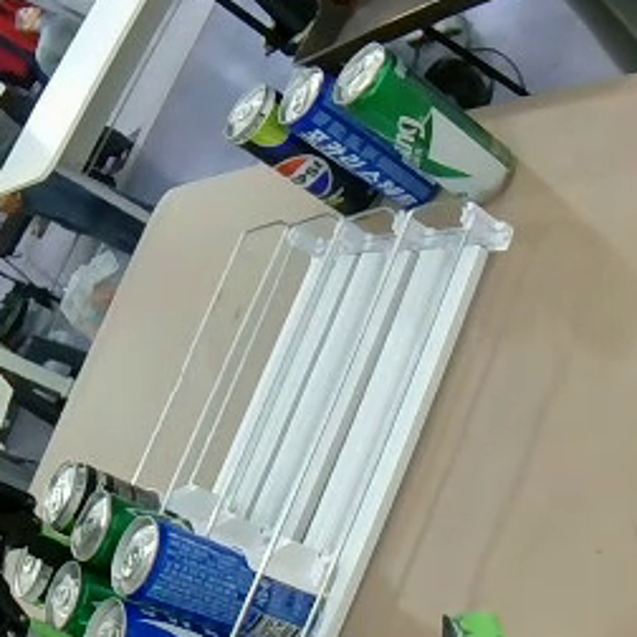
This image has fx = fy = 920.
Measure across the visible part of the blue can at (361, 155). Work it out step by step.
Real size ≈ 13.5 cm
Edge pixels: (288, 84), (413, 206)
Size in pixels = √((413 − 288)² + (206 − 84)²) = 175 px
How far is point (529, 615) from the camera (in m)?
0.463
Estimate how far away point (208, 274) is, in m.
0.980
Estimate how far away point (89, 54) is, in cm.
217.2
